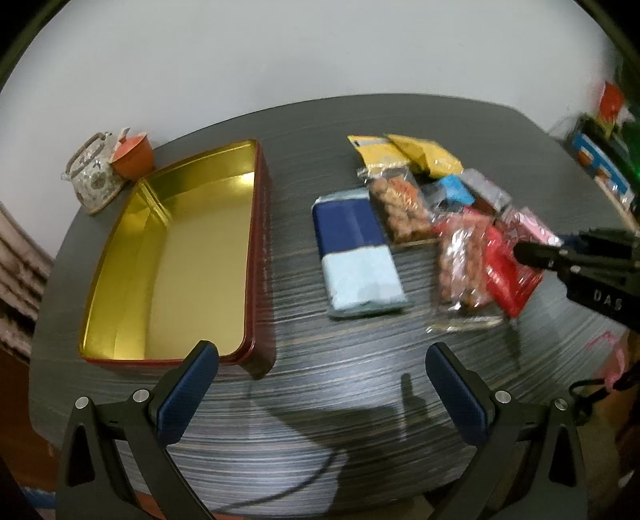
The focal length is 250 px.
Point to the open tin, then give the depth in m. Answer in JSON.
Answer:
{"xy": [172, 256], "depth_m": 0.212}

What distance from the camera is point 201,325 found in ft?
0.553

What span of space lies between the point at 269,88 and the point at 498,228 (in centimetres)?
46.8

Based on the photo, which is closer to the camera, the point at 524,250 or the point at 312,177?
the point at 524,250

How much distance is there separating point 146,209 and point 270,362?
0.262 meters

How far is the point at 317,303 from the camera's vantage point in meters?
0.170

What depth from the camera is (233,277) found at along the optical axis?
189mm

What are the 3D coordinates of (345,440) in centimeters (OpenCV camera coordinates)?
(1.5, 9.9, 11.9)

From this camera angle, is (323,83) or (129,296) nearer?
(129,296)

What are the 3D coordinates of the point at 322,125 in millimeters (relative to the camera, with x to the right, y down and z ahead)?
(4, -222, 330)

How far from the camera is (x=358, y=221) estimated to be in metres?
0.186

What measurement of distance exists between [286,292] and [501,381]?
0.553 feet

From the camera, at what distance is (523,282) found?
5.36 inches

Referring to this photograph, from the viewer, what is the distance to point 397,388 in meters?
0.132

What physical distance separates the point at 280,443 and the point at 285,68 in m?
0.550

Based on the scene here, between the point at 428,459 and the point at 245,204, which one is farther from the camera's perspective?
the point at 245,204

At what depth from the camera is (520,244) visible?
5.03 inches

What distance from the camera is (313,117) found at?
1.163 feet
